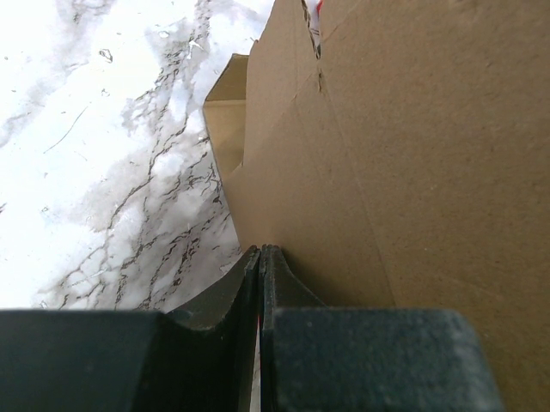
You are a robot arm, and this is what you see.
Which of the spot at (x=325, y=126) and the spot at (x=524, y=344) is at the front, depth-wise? The spot at (x=524, y=344).
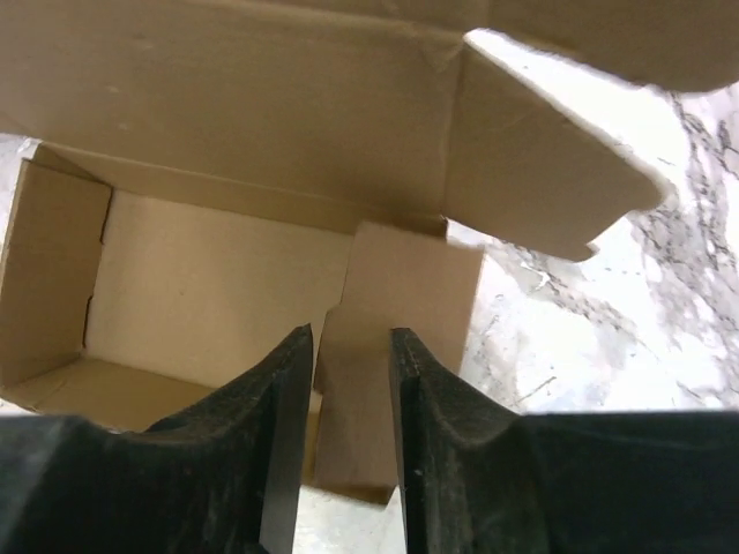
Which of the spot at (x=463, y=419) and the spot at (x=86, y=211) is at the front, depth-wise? The spot at (x=463, y=419).
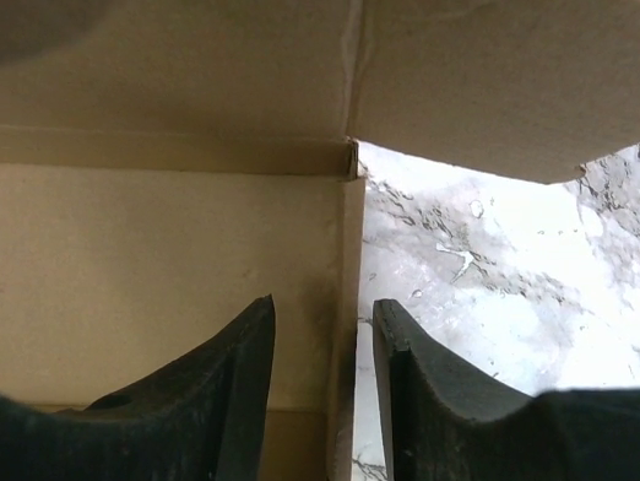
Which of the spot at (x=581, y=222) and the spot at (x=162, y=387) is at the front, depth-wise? The spot at (x=162, y=387).
